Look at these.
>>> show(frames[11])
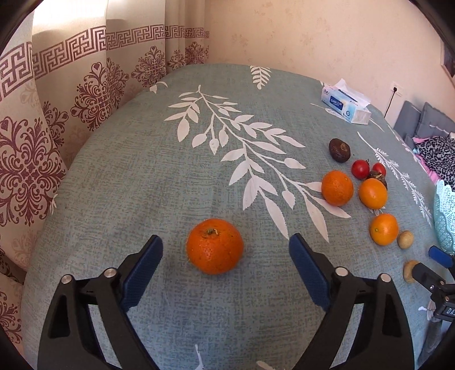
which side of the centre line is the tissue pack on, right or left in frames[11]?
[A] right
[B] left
A
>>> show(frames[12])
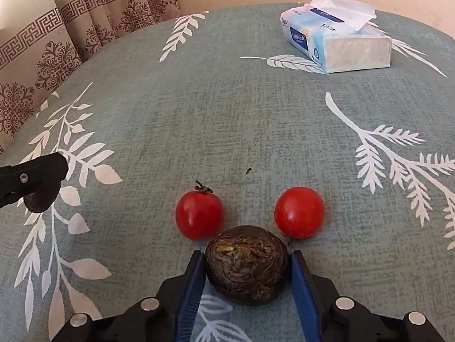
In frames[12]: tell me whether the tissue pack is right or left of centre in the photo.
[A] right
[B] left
A
